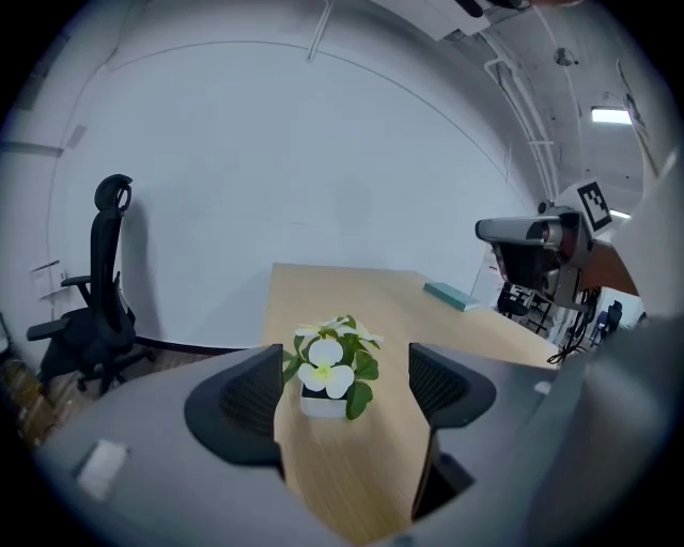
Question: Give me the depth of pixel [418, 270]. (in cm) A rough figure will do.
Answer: About 120 centimetres from the camera.

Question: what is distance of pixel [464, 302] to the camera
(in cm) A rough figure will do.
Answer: Its depth is about 59 centimetres.

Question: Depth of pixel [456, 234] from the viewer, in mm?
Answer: It's roughly 1255 millimetres from the lens.

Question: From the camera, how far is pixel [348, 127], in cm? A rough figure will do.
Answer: Maybe 72 centimetres.

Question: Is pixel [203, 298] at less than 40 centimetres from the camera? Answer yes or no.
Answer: no

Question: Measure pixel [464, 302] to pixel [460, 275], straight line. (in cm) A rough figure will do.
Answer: I get 112 centimetres.

